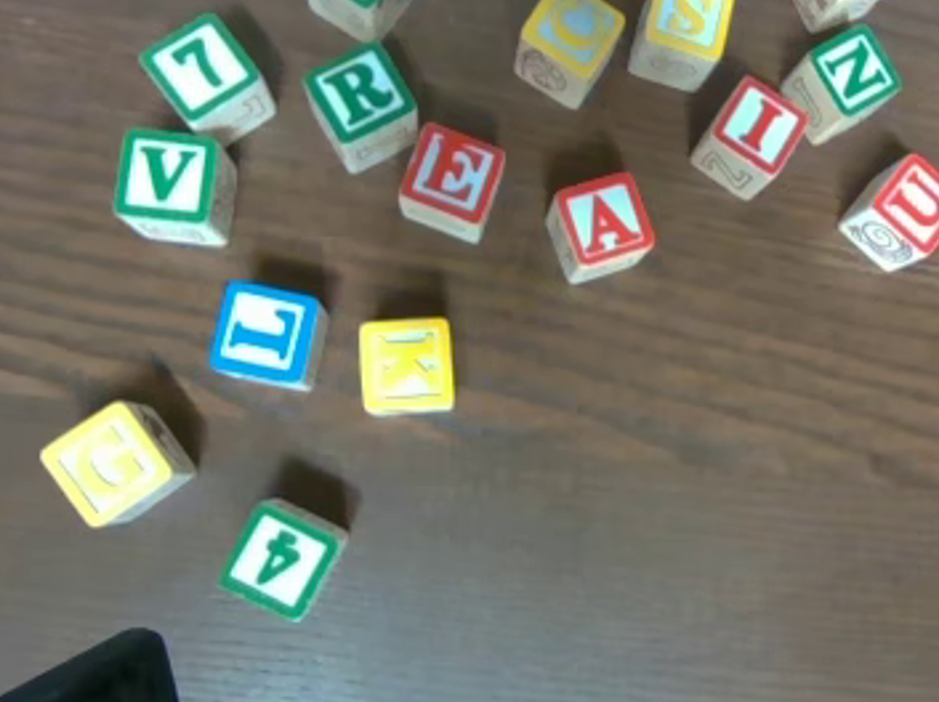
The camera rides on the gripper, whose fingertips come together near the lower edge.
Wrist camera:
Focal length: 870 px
In the wrist camera view, aligning the jaws with the yellow-topped cube seen at <567, 41> takes a move of 0.6 centimeters to the left and 4.3 centimeters up.
Comparing distances from the fingertips to the red-lettered wooden cube seen at <751, 139> and to the yellow cube seen at <408, 344>, the shorter one belongs to the yellow cube.
Moving straight along its axis, the tool tip reaches the level of the yellow-topped cube seen at <567, 41> after 26.4 centimeters.
